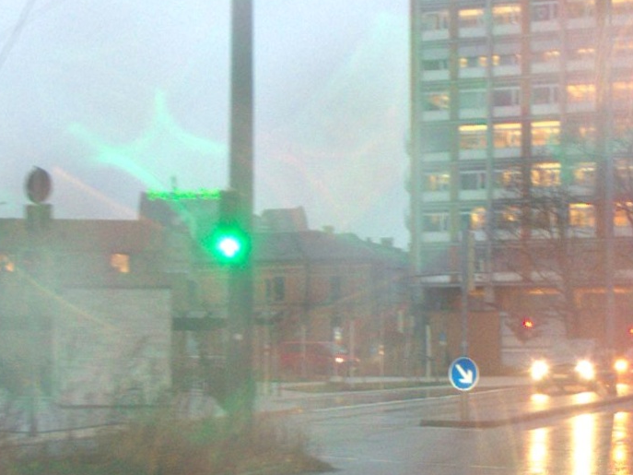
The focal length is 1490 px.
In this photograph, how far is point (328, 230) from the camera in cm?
2851

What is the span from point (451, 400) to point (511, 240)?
3.13 meters

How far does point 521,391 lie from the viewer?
2808 cm

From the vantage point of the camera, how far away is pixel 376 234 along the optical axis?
28.5 m

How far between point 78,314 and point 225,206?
1870 centimetres

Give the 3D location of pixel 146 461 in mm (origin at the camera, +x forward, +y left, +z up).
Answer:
(14468, 1674, -2088)

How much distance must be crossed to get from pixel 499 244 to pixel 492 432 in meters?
3.39

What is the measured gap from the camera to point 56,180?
26.8 m

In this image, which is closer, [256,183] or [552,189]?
[256,183]

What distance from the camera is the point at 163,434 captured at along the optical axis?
611 inches

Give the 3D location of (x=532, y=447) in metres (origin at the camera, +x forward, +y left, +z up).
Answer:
(27.96, -4.07, -3.77)

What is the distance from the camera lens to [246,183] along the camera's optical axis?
1845cm

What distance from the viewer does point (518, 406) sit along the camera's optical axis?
28101 mm

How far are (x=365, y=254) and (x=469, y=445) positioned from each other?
402 cm

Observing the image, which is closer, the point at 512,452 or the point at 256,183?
the point at 256,183

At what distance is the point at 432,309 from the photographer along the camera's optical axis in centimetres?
2842

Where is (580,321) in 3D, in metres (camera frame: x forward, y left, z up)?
(28.07, -4.99, -1.50)

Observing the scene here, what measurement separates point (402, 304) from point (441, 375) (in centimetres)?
149

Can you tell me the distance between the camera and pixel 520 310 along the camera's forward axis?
28229mm

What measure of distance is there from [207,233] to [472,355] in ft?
37.0
